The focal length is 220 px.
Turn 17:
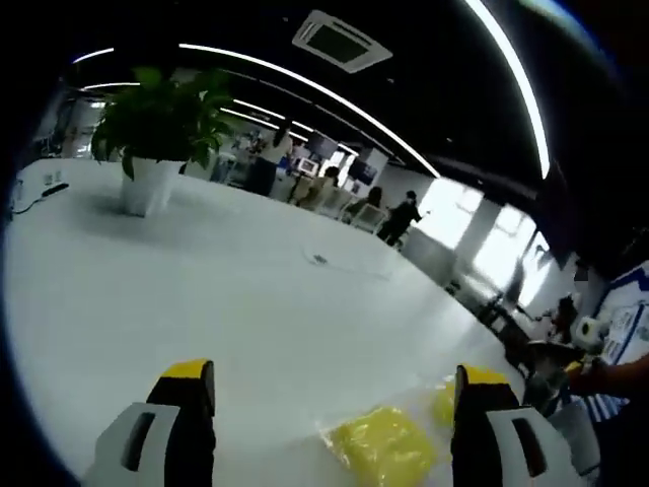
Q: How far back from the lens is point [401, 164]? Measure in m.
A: 6.284
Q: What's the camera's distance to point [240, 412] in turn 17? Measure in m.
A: 0.141
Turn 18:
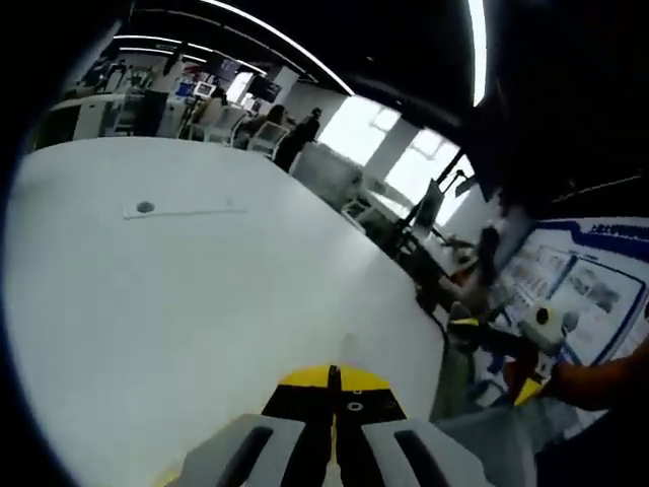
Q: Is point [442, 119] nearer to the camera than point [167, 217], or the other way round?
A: point [167, 217]
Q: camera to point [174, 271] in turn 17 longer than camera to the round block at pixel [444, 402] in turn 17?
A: Yes.
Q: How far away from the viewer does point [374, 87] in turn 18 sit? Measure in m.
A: 3.333
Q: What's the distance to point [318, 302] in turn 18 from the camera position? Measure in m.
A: 0.367
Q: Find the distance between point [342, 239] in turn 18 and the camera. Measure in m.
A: 0.650
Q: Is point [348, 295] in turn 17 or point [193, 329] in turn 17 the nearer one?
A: point [193, 329] in turn 17
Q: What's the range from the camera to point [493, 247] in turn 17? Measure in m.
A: 3.765
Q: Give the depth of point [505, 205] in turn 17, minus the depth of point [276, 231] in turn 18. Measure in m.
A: 3.129
